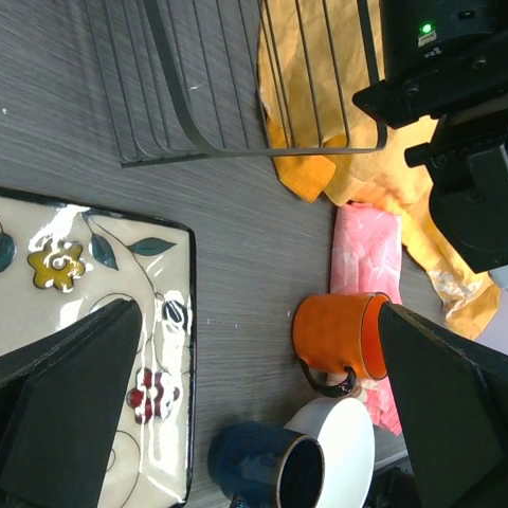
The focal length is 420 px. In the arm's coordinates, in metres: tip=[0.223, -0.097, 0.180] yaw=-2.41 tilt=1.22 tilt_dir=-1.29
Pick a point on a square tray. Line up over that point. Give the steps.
Square tray: at (34, 265)
Spot straight below the gripper: (58, 308)
Offset right in the picture ~ -0.015 m
Offset up in the picture ~ 0.025 m
Picture right, in the arm's axes = (cos(yaw), sin(yaw)) = (cos(-2.41), sin(-2.41)) = (-0.744, -0.668)
Picture up, in the arm's axes = (-sin(yaw), cos(yaw)) = (0.668, -0.744)
Move = offset right * picture right + offset up * picture up = -0.015 * (-0.744, -0.668) + 0.025 * (0.668, -0.744) = (0.028, -0.009) m
New position = tip + move = (0.223, -0.097) + (0.028, -0.009) = (0.251, -0.106) m
Distance to move = sqrt(0.028**2 + (-0.009)**2) = 0.029 m
Lined up already (within 0.02 m)? 0.029 >= 0.02, so no
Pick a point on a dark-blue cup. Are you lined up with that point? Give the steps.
Dark-blue cup: at (267, 467)
Spot straight below the gripper: (58, 308)
Offset right in the picture ~ 0.137 m
Offset up in the picture ~ -0.117 m
Picture right, in the arm's axes = (cos(yaw), sin(yaw)) = (cos(-2.41), sin(-2.41)) = (-0.744, -0.668)
Picture up, in the arm's axes = (-sin(yaw), cos(yaw)) = (0.668, -0.744)
Move = offset right * picture right + offset up * picture up = 0.137 * (-0.744, -0.668) + (-0.117) * (0.668, -0.744) = (-0.180, -0.004) m
New position = tip + move = (0.223, -0.097) + (-0.180, -0.004) = (0.043, -0.101) m
Distance to move = sqrt((-0.180)**2 + (-0.004)**2) = 0.180 m
Lined up (within 0.02 m)? 0.180 >= 0.02, so no
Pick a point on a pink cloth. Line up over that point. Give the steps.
Pink cloth: at (362, 242)
Spot straight below the gripper: (58, 308)
Offset right in the picture ~ 0.354 m
Offset up in the picture ~ 0.083 m
Picture right, in the arm's axes = (cos(yaw), sin(yaw)) = (cos(-2.41), sin(-2.41)) = (-0.744, -0.668)
Picture up, in the arm's axes = (-sin(yaw), cos(yaw)) = (0.668, -0.744)
Move = offset right * picture right + offset up * picture up = 0.354 * (-0.744, -0.668) + 0.083 * (0.668, -0.744) = (-0.208, -0.298) m
New position = tip + move = (0.223, -0.097) + (-0.208, -0.298) = (0.015, -0.395) m
Distance to move = sqrt((-0.208)**2 + (-0.298)**2) = 0.363 m
Lined up already (within 0.02 m)? 0.363 >= 0.02, so no
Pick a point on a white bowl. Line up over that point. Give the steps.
White bowl: at (345, 445)
Spot straight below the gripper: (58, 308)
Offset right in the picture ~ 0.273 m
Offset up in the picture ~ -0.135 m
Picture right, in the arm's axes = (cos(yaw), sin(yaw)) = (cos(-2.41), sin(-2.41)) = (-0.744, -0.668)
Picture up, in the arm's axes = (-sin(yaw), cos(yaw)) = (0.668, -0.744)
Move = offset right * picture right + offset up * picture up = 0.273 * (-0.744, -0.668) + (-0.135) * (0.668, -0.744) = (-0.293, -0.082) m
New position = tip + move = (0.223, -0.097) + (-0.293, -0.082) = (-0.070, -0.179) m
Distance to move = sqrt((-0.293)**2 + (-0.082)**2) = 0.304 m
Lined up already (within 0.02 m)? 0.304 >= 0.02, so no
